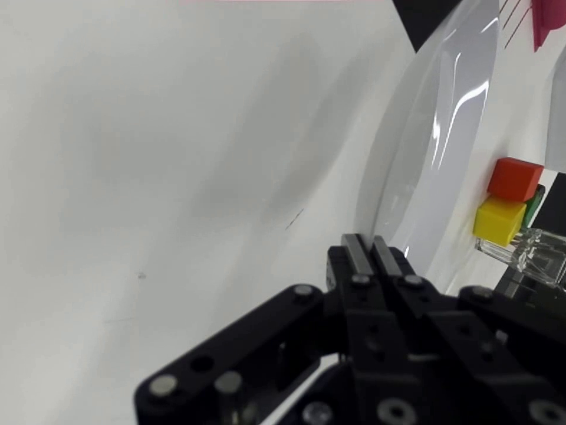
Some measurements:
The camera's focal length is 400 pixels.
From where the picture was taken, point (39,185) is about 6.4 in away.
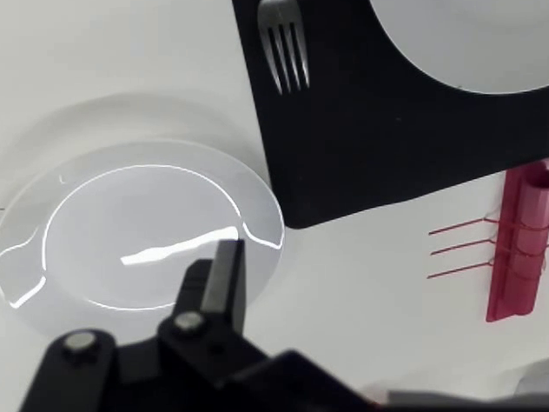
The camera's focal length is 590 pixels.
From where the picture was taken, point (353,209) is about 17.4 in away.
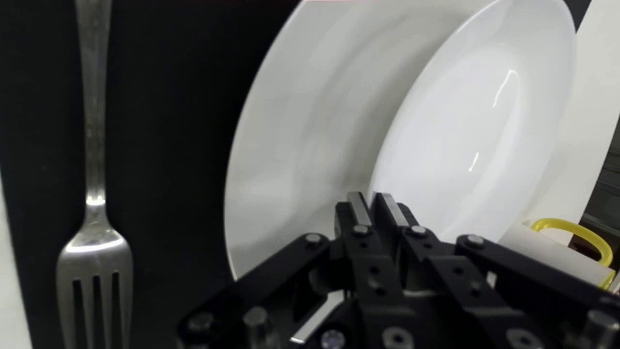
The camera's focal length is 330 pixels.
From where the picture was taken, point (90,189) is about 4.6 in away.
